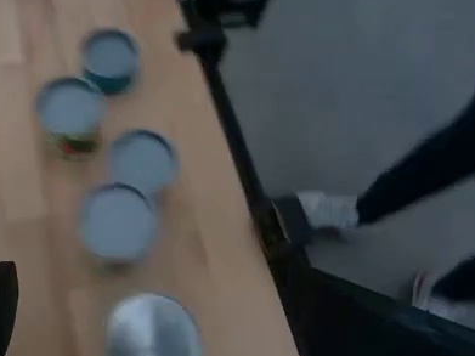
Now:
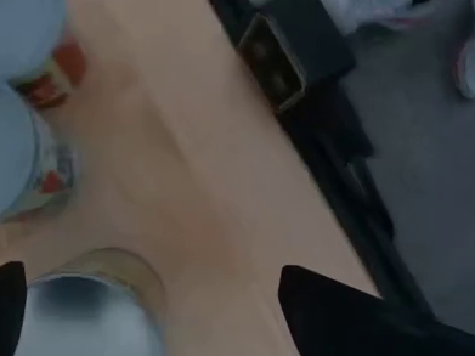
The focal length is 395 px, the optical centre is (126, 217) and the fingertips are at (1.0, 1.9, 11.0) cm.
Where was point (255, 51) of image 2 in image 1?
[265, 221]
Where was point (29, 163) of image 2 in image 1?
[146, 239]
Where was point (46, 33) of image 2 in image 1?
[164, 175]
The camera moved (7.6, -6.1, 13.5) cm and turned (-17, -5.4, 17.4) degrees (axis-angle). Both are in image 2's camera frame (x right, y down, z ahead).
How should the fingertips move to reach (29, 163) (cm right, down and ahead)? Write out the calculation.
In image 1: (146, 239)
Lens distortion: small
With the camera's turn undone = (146, 239) rotated by (17, 5.4, -17.4) degrees = (172, 108)
Parallax in x = 172 - 29 = 143 px
Pixels from centre = 172 - 126 = 46 px
Depth = (focal length × move right - pixels from centre × move ahead) / parallax = (395 × 7.6 - 46 × 13.5) / 143 = (3002 - 621) / 143 = 2381 / 143 = 16.7 cm
Right of the camera = (x - centre x) × depth / focal length = (29 - 126) × 16.7 / 395 = -4.1 cm
Down from the camera = (y - centre y) × depth / focal length = (163 - 217) × 16.7 / 395 = -2.3 cm
Offset = (right, down, depth) - fingertips = (-4.1, -2.3, 16.7) - (1.0, 1.9, 11.0) = (-5.1, -4.2, 5.7) cm
Between the fingers? no
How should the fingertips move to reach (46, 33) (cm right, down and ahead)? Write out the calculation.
In image 1: (164, 175)
Lens distortion: small
With the camera's turn undone = (164, 175) rotated by (17, 5.4, -17.4) degrees = (172, 32)
Parallax in x = 172 - 46 = 126 px
Pixels from centre = 172 - 126 = 46 px
Depth = (focal length × move right - pixels from centre × move ahead) / parallax = (395 × 7.6 - 46 × 13.5) / 126 = (3002 - 621) / 126 = 2381 / 126 = 18.9 cm
Right of the camera = (x - centre x) × depth / focal length = (46 - 126) × 18.9 / 395 = -3.8 cm
Down from the camera = (y - centre y) × depth / focal length = (33 - 217) × 18.9 / 395 = -8.8 cm
Offset = (right, down, depth) - fingertips = (-3.8, -8.8, 18.9) - (1.0, 1.9, 11.0) = (-4.8, -10.7, 7.9) cm
Between the fingers? no
